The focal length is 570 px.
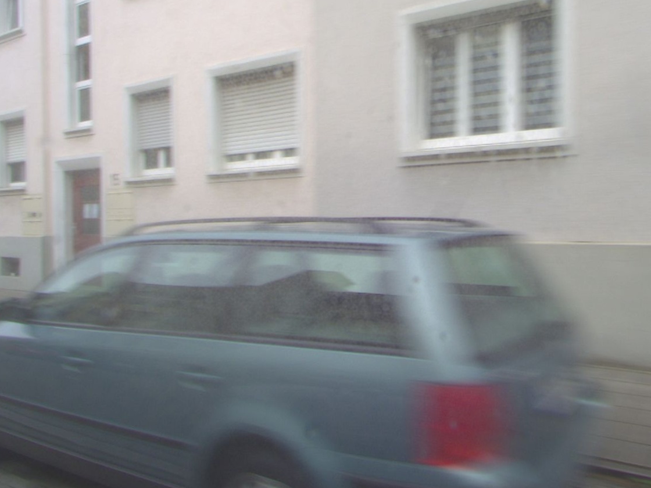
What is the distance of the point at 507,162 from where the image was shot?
18.2 ft

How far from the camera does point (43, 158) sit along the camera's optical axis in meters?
12.0

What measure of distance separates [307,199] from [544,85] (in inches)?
134

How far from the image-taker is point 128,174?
33.5 ft

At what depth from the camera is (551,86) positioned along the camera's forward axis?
563cm

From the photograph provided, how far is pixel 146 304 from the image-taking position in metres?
3.01

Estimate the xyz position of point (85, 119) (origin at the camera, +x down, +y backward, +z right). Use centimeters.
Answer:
(-247, -1240, -488)

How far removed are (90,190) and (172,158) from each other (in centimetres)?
410

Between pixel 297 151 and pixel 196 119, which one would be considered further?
pixel 196 119

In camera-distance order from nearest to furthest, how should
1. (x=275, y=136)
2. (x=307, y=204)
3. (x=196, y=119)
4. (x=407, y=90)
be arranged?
(x=407, y=90)
(x=307, y=204)
(x=275, y=136)
(x=196, y=119)

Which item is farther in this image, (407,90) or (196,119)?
(196,119)

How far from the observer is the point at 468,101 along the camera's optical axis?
6003 millimetres

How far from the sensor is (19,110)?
491 inches

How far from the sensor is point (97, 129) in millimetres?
11022

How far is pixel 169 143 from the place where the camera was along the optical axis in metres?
9.79

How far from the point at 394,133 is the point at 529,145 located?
1518 mm

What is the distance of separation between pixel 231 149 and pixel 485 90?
4.30 meters

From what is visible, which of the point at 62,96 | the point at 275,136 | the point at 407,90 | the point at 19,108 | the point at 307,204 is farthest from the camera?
the point at 19,108

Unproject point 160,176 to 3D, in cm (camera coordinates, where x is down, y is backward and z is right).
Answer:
(-107, -975, -266)

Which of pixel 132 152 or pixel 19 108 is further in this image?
pixel 19 108

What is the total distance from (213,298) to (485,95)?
4.02 metres

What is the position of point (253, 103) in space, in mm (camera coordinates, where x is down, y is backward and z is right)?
(-2007, -8577, -1042)

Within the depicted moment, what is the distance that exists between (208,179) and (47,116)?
4942 millimetres
